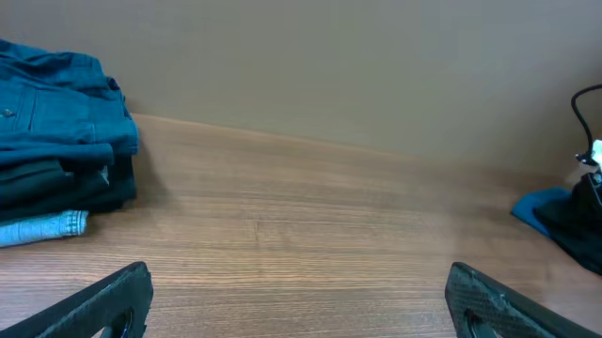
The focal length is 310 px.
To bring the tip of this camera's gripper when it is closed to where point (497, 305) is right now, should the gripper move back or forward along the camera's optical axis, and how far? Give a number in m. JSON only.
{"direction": "back", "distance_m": 0.024}

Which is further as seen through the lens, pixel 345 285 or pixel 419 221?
pixel 419 221

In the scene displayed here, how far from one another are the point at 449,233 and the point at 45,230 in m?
0.51

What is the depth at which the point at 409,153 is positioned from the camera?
0.73 metres

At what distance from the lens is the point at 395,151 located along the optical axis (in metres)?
0.72

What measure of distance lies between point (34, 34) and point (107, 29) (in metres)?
0.10

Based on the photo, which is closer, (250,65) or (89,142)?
(89,142)

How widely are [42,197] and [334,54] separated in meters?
0.47

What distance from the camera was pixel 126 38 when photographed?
19.09 inches

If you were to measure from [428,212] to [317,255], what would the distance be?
0.831 feet

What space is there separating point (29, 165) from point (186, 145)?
24.9 cm

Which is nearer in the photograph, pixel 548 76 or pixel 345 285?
pixel 345 285

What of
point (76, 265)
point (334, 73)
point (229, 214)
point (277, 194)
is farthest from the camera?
point (334, 73)

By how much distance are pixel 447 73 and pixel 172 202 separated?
573mm

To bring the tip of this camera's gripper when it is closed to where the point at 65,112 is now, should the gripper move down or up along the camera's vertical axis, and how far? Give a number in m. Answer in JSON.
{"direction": "up", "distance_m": 0.099}

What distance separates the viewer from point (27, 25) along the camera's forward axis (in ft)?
1.48

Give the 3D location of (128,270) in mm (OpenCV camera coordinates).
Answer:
(-49, 28, 85)

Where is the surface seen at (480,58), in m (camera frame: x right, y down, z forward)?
(0.363, -0.227, 0.617)

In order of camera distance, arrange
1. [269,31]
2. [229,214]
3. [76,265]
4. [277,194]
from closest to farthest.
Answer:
[76,265] < [229,214] < [277,194] < [269,31]

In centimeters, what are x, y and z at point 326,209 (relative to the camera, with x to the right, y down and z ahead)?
(3.6, 5.9, 44.7)

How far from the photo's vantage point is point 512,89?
0.68 meters

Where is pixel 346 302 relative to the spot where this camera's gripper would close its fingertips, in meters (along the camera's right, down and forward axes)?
(0.047, 0.103, 0.218)

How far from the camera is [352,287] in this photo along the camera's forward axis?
33.2 cm

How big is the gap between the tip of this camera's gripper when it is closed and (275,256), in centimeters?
25.8

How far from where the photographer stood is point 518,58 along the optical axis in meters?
0.63

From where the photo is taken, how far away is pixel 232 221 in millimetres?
374

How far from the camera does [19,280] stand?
24.7cm
